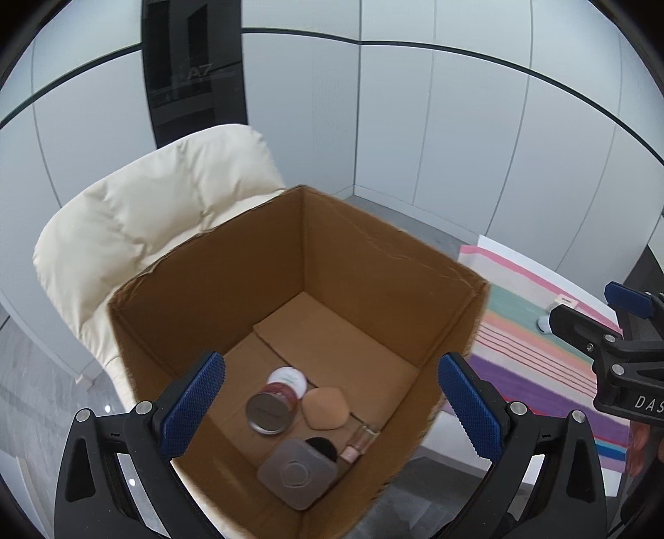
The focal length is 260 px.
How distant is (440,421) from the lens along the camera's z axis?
0.28m

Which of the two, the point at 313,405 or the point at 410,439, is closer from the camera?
the point at 410,439

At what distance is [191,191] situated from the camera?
40.3 centimetres

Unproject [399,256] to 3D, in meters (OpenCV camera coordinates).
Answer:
(0.082, -0.028, 0.295)

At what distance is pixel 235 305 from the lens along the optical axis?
34.9 cm

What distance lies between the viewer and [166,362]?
0.28 m

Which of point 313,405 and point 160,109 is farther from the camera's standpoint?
point 160,109

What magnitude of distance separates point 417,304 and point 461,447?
20.8cm

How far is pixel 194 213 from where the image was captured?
41.9cm

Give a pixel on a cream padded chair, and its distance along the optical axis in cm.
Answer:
[137, 216], 32.6 cm

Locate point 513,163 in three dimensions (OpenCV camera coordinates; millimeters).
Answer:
(858, -549, 871)

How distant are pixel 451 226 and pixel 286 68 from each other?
1.17 metres

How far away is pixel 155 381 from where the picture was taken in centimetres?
20.4

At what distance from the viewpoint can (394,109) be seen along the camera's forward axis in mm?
1111

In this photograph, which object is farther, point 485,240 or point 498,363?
point 485,240

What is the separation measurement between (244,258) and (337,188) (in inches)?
50.82

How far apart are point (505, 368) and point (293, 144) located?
3.800 ft

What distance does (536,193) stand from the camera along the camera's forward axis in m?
0.86
